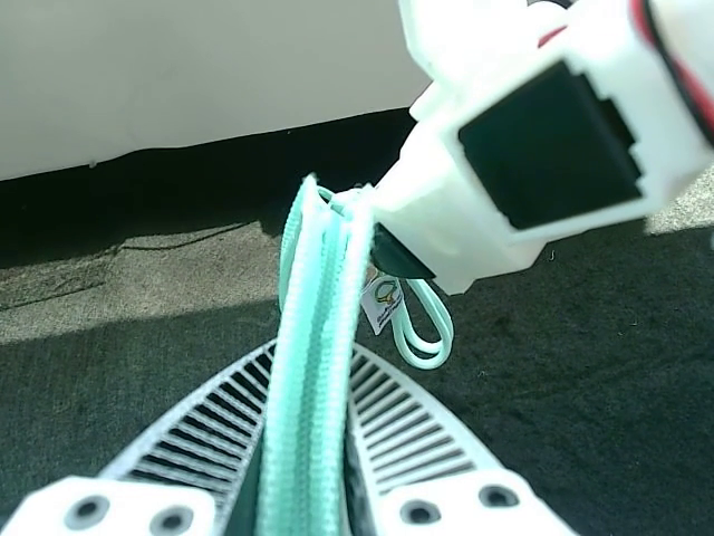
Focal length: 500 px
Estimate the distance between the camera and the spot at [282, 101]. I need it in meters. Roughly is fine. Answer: About 0.39 m.
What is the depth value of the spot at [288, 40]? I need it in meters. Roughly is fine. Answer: About 0.36 m.
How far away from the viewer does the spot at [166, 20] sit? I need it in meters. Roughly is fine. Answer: About 0.34 m.
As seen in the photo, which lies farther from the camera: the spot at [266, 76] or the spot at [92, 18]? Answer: The spot at [266, 76].
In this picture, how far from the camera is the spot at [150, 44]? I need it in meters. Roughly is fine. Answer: About 0.34 m.
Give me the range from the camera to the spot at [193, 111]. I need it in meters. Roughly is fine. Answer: About 0.38 m.
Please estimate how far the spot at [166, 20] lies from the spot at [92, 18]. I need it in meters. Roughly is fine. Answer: About 0.05 m.
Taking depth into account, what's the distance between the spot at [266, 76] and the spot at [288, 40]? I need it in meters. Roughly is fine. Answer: About 0.03 m.
